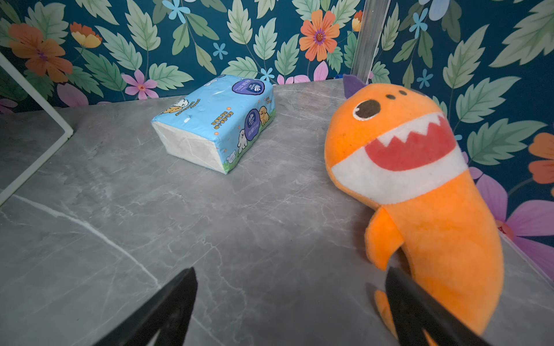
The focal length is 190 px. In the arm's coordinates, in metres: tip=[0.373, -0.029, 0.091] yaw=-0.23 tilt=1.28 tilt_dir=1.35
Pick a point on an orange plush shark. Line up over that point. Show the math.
Orange plush shark: pixel (395, 161)
Spot straight below the gripper: (289, 317)
Gap right in the picture ≈ 0.083 m
Gap up in the picture ≈ 0.079 m
Picture right, in the arm's axes = (cos(yaw), sin(yaw)) = (cos(-0.23), sin(-0.23)) = (0.974, -0.228)
Picture up, in the arm's axes = (-sin(yaw), cos(yaw)) = (0.228, 0.974)
Move = gap right · picture right + gap up · picture up = 0.083 · (0.974, -0.228) + 0.079 · (0.228, 0.974) = (0.099, 0.058) m
Target = tip + move = (0.373, -0.029) + (0.099, 0.058) = (0.472, 0.029) m
Distance to move = √(0.099² + 0.058²) = 0.115 m
Lined up to begin with (within 0.02 m)? 0.115 ≥ 0.02, so no
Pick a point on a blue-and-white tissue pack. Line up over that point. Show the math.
Blue-and-white tissue pack: pixel (212, 125)
Spot straight below the gripper: (289, 317)
Gap right in the picture ≈ -0.084 m
Gap up in the picture ≈ 0.151 m
Picture right, in the arm's axes = (cos(yaw), sin(yaw)) = (cos(-0.23), sin(-0.23)) = (0.974, -0.228)
Picture up, in the arm's axes = (-sin(yaw), cos(yaw)) = (0.228, 0.974)
Move = gap right · picture right + gap up · picture up = -0.084 · (0.974, -0.228) + 0.151 · (0.228, 0.974) = (-0.047, 0.166) m
Target = tip + move = (0.373, -0.029) + (-0.047, 0.166) = (0.326, 0.137) m
Distance to move = √((-0.047)² + 0.166²) = 0.173 m
Lined up to begin with (within 0.02 m)? 0.173 ≥ 0.02, so no
